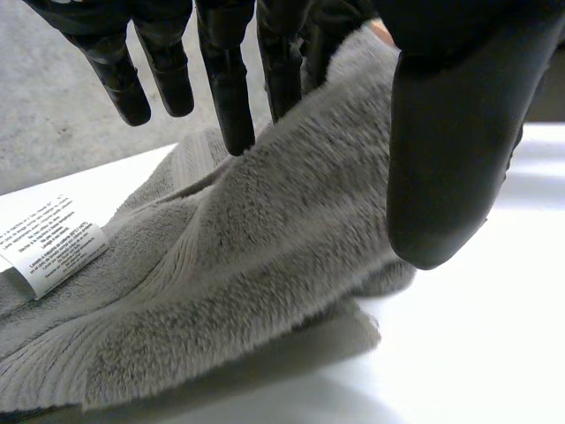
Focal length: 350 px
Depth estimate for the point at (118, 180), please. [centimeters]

56.7 centimeters

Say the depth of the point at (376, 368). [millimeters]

197 millimeters

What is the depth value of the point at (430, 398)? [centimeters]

18.4 centimeters

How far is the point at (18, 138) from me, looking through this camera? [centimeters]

55.5 centimeters

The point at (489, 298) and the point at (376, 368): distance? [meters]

0.105 meters

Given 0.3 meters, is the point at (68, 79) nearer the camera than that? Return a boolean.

False

